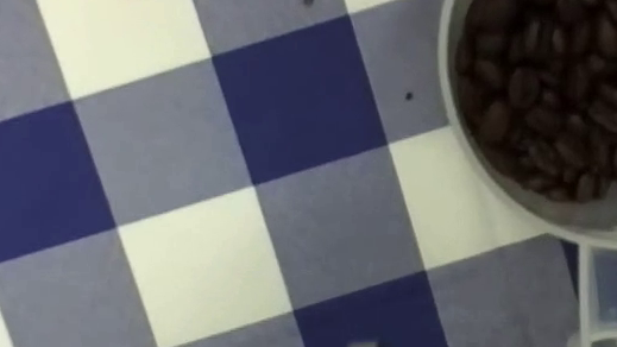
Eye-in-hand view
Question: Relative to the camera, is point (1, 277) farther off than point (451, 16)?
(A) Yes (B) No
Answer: (A)

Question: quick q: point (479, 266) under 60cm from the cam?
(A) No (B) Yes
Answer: (B)

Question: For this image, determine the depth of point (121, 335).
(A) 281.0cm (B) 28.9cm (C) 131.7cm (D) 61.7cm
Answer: (B)

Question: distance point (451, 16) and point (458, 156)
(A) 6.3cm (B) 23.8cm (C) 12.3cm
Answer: (A)

